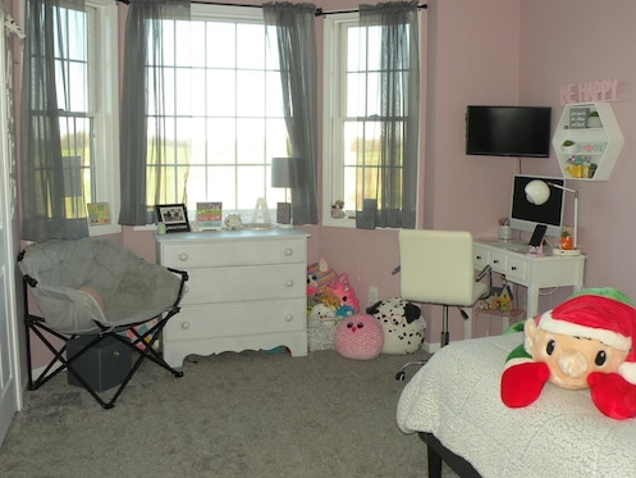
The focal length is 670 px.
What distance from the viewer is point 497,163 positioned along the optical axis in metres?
4.84

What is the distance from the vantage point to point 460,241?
12.9ft

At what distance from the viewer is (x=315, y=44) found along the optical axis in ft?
16.1

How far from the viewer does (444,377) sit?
107 inches

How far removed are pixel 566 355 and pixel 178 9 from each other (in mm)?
3565

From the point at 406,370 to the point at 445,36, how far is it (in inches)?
90.3

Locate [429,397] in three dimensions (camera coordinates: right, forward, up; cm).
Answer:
(46, 280, -66)

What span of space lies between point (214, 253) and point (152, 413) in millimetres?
1162

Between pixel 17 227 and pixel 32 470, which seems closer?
pixel 32 470

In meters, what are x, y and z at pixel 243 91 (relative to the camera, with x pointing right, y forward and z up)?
(-0.56, 4.98, 1.10)

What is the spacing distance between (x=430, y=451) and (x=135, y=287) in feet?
7.36

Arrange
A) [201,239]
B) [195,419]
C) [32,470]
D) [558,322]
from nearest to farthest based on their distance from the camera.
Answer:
[558,322], [32,470], [195,419], [201,239]

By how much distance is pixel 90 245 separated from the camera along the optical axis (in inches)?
168

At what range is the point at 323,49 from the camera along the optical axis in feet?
16.4

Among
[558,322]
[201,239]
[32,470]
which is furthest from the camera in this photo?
[201,239]

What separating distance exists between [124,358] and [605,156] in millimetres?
3107

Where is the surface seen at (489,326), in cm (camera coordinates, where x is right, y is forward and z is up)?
(128, 501, -65)

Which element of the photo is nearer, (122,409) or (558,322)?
(558,322)

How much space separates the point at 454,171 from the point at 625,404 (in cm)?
289

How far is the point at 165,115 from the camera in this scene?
4.63 m

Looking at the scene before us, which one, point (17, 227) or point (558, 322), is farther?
point (17, 227)

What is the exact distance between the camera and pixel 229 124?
197 inches

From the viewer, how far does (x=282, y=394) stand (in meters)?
3.98
